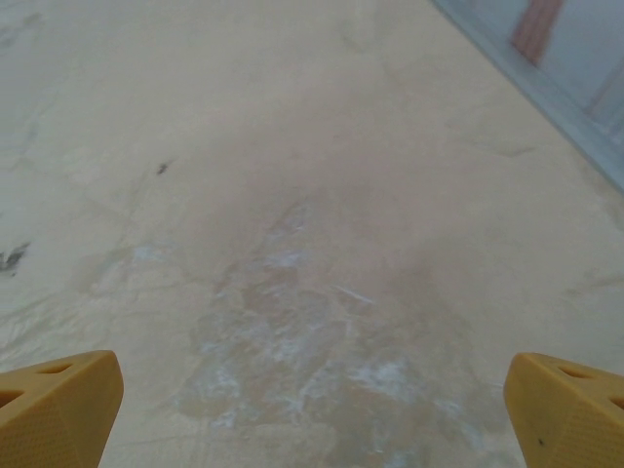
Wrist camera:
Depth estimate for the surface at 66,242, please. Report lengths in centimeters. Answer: 21.1
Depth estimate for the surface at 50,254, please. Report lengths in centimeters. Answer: 20.9
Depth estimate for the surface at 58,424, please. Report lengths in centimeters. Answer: 7.3
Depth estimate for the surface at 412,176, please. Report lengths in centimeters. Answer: 21.2
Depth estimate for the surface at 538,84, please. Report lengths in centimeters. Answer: 23.5
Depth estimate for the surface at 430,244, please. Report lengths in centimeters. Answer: 19.3
